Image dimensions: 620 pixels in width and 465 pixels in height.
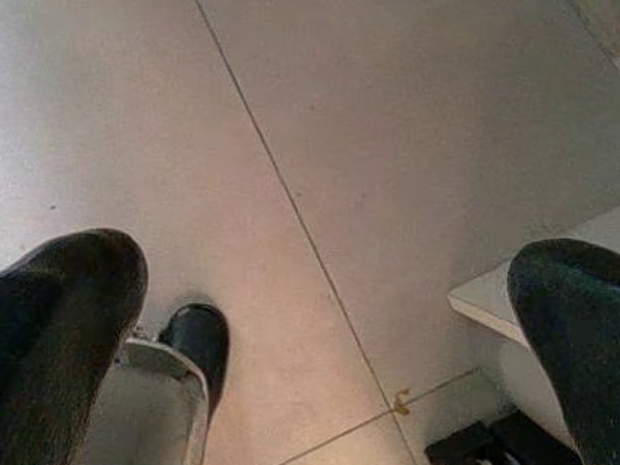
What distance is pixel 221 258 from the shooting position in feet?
2.00

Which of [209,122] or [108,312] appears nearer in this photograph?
[108,312]

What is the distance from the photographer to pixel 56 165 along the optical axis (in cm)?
59.2

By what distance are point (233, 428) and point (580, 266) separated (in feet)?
1.90

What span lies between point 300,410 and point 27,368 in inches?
23.01

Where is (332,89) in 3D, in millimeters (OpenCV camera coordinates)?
(22, -144, 608)

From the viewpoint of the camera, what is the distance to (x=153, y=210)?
1.969ft

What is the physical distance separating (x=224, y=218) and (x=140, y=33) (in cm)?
20.4

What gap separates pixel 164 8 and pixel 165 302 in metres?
0.29

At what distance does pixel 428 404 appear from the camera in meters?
0.63

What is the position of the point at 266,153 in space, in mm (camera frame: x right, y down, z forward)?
(-44, -79, 606)

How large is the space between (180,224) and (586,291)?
0.55 meters

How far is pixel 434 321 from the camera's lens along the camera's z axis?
2.054 ft

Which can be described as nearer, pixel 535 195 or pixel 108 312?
pixel 108 312

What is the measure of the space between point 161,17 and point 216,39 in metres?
0.06

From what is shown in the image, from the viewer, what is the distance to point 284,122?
0.61m

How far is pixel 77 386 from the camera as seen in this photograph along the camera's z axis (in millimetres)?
77

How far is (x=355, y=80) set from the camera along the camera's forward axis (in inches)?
24.00

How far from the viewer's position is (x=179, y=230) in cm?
60.3

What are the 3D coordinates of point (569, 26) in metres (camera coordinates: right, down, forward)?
(0.272, -0.217, 0.636)
